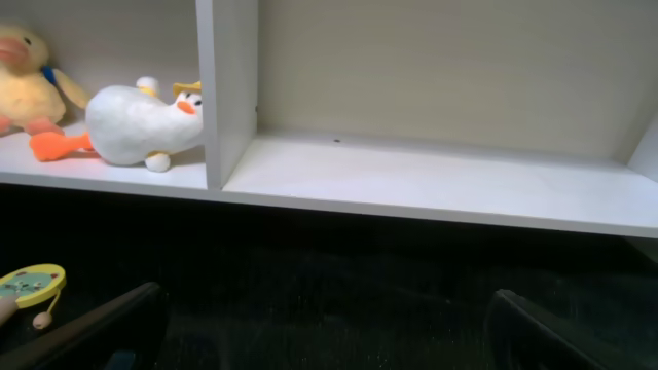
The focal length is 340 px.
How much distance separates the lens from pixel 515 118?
47.3 cm

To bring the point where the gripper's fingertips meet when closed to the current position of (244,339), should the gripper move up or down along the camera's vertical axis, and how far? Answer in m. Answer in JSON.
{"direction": "down", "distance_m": 0.093}

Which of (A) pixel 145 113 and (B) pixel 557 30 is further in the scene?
(B) pixel 557 30

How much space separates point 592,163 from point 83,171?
624 millimetres

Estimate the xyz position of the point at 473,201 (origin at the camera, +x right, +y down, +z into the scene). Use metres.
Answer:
(0.146, 0.014, 0.336)

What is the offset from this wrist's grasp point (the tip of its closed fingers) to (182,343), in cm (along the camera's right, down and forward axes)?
(-11.6, 9.3, 16.7)

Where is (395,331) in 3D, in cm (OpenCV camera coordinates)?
(6.0, 12.6, 29.6)

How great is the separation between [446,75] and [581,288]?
299 mm

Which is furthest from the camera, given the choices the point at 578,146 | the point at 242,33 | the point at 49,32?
the point at 578,146

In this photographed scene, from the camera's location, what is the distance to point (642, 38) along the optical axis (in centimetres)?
42.5

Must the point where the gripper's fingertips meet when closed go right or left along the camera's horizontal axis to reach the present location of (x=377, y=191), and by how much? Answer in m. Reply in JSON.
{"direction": "right", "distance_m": 0.050}

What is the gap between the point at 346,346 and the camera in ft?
0.910

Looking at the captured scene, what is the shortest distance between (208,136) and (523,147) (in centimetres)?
44.5

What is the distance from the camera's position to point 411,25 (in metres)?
0.419

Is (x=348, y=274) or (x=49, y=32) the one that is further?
(x=49, y=32)

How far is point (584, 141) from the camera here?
0.488 meters

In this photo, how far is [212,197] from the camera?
312 mm

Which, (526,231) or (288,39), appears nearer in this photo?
(288,39)

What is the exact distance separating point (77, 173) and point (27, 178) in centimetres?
4.3

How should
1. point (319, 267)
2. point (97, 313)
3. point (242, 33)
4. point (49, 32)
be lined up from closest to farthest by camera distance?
point (97, 313)
point (242, 33)
point (319, 267)
point (49, 32)

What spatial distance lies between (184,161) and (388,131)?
0.277m

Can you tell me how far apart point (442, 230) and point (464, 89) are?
0.193 meters

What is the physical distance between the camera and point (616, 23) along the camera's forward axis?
417 millimetres

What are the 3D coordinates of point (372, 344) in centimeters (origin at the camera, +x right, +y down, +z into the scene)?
(3.8, 13.2, 28.2)

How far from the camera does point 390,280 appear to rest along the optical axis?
1.169 ft

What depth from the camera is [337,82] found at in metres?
0.453

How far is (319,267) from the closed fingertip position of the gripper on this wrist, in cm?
27.0
